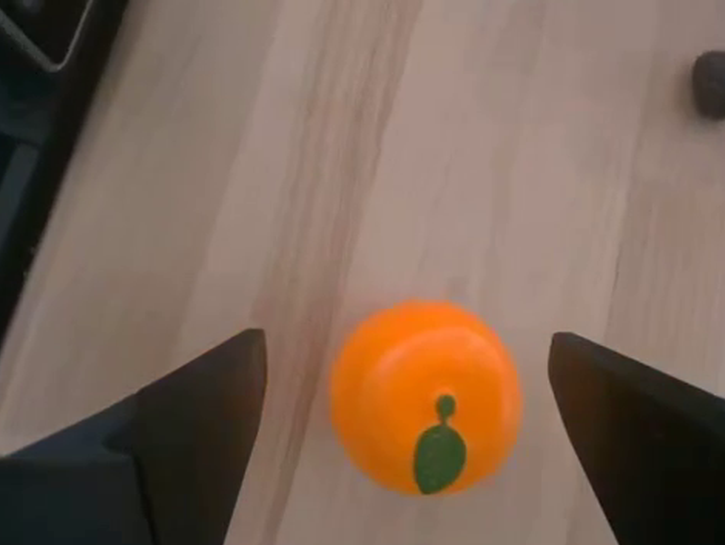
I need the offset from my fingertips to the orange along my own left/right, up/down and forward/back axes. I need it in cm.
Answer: 0.3 centimeters to the right, 1.3 centimeters down and 0.5 centimeters forward to reach the orange.
